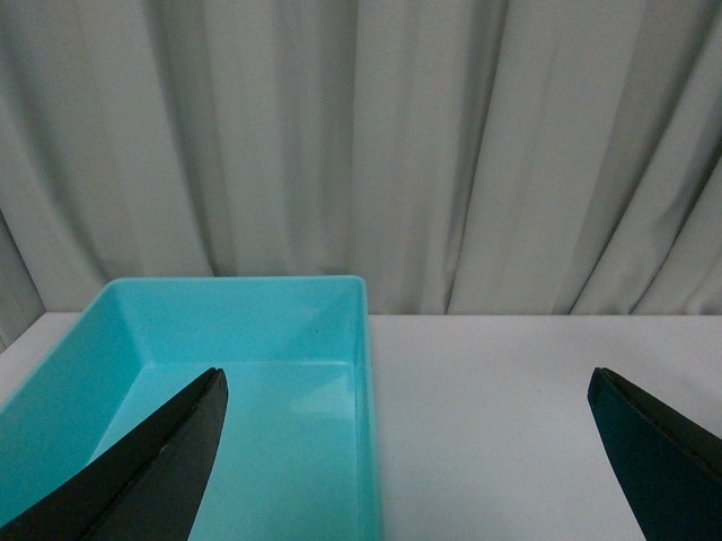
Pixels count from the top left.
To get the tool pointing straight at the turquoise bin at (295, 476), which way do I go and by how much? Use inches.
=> left 2.4, down 9.7
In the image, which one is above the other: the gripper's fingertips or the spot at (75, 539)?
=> the gripper's fingertips
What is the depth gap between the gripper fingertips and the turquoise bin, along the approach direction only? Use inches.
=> 6.0
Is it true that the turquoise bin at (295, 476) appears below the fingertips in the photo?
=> yes
